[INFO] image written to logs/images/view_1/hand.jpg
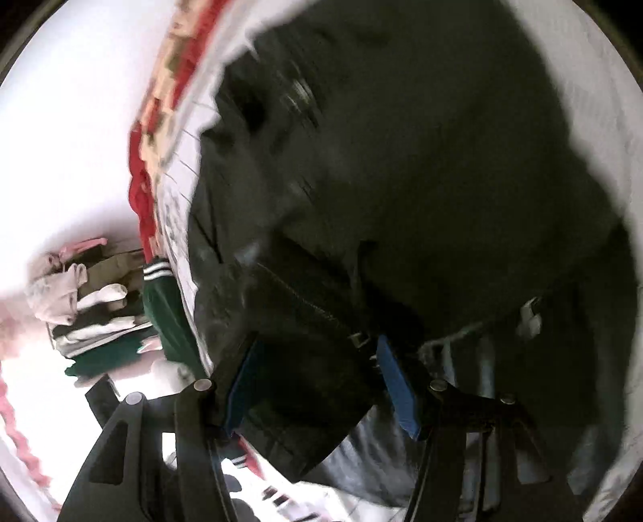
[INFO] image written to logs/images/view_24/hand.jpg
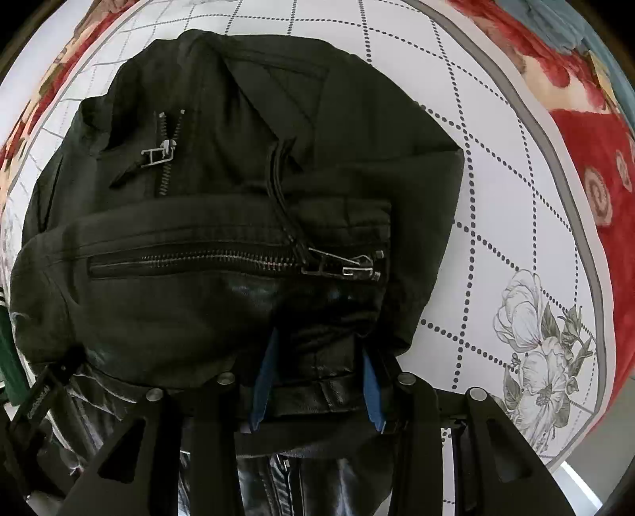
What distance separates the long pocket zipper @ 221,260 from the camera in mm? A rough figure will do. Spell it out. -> eighty-nine millimetres
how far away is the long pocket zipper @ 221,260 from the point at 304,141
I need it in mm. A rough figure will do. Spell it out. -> sixty-six millimetres
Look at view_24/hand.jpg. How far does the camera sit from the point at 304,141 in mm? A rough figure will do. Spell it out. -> one hundred three millimetres
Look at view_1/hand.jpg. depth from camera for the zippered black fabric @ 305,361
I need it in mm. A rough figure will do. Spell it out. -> one hundred twenty-four millimetres
